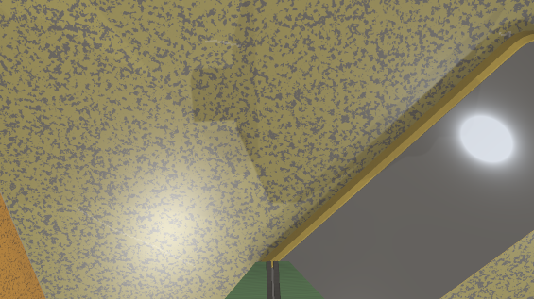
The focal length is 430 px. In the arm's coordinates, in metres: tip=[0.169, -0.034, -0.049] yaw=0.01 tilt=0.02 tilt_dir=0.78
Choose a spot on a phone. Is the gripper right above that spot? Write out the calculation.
Phone: pixel (443, 192)
Spot straight below the gripper: (270, 230)
Error right in the image ≈ 0.068 m
Error up in the image ≈ 0.022 m
Image right, in the arm's axes = (cos(yaw), sin(yaw)) = (cos(0.01), sin(0.01)) = (1.000, 0.010)
Image up, in the arm's axes = (-sin(yaw), cos(yaw)) = (-0.010, 1.000)
Move = error right × image right + error up × image up = 0.068 × (1.000, 0.010) + 0.022 × (-0.010, 1.000) = (0.068, 0.023) m
Target = tip + move = (0.169, -0.034) + (0.068, 0.023) = (0.237, -0.011) m
Length of the move = √(0.068² + 0.023²) = 0.072 m
Lined up (within 0.02 m)? 0.072 ≥ 0.02, so no
